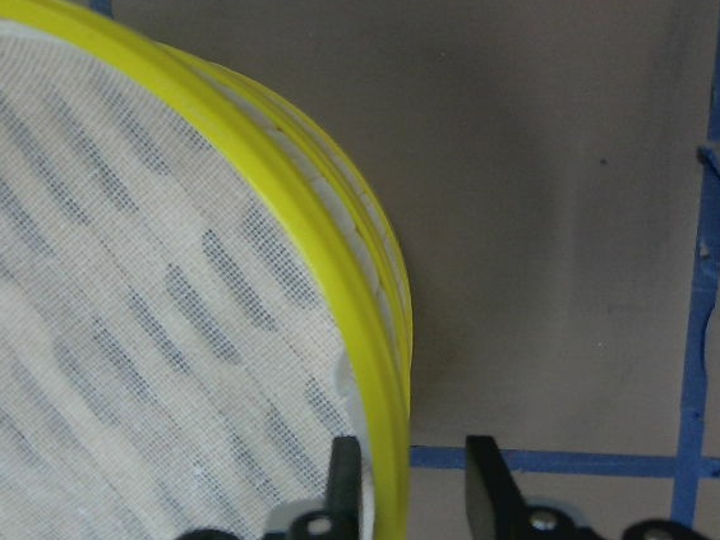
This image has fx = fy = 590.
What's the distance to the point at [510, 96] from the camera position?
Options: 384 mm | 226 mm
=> 226 mm
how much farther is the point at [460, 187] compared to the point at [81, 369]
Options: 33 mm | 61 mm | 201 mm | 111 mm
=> 61 mm
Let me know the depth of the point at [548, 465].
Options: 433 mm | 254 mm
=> 254 mm
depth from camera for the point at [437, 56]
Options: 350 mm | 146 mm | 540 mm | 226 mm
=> 226 mm
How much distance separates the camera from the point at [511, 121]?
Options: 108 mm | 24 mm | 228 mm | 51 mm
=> 228 mm
